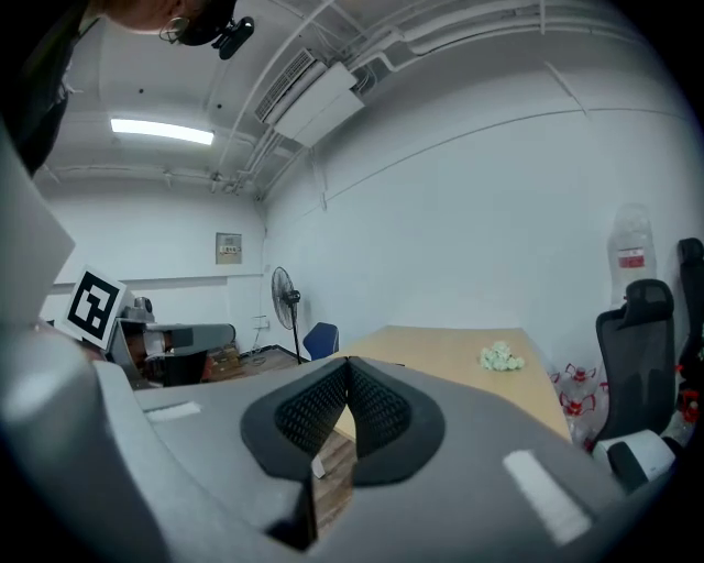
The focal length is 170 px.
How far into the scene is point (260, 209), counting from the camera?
2.74 meters

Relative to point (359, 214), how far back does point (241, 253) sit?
1.02 meters

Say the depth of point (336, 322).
1.74 meters

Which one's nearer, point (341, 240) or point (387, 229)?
Point (387, 229)

